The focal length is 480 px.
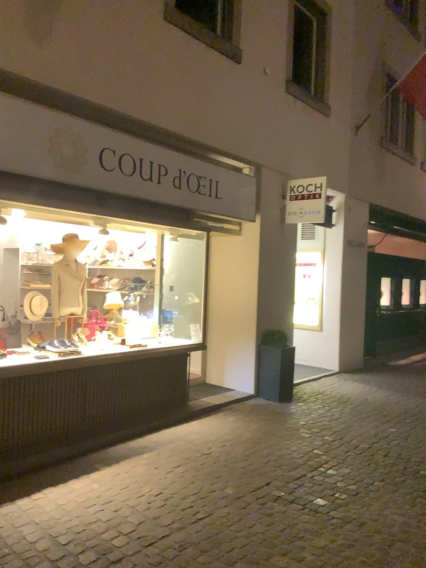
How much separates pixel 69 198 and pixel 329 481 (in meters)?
3.26

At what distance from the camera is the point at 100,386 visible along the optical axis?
4774 millimetres

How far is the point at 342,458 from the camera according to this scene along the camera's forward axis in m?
4.31

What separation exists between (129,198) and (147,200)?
8.7 inches

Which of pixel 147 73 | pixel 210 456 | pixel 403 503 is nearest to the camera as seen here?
pixel 403 503

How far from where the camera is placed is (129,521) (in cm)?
315

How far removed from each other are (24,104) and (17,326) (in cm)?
217

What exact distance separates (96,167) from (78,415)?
2.39 metres

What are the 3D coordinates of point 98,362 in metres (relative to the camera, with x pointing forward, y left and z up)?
(4.65, 1.12, -0.76)

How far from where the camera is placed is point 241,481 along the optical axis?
3.81 metres

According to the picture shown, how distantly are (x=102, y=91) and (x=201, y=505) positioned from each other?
11.8 ft

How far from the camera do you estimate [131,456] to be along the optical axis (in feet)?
13.7

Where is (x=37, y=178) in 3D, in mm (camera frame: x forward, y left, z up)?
(3934, 1453, 875)

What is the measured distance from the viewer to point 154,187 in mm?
4903

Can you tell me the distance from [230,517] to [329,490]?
88 centimetres

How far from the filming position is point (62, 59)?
3.98 m

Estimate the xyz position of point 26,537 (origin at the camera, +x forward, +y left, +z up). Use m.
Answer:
(2.93, 1.14, -1.55)

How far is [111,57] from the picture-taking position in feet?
14.3

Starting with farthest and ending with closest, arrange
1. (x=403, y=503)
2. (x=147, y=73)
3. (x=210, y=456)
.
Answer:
(x=147, y=73) → (x=210, y=456) → (x=403, y=503)

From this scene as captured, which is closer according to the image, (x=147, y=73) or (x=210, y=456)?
(x=210, y=456)

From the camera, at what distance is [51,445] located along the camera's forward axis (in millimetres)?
4211
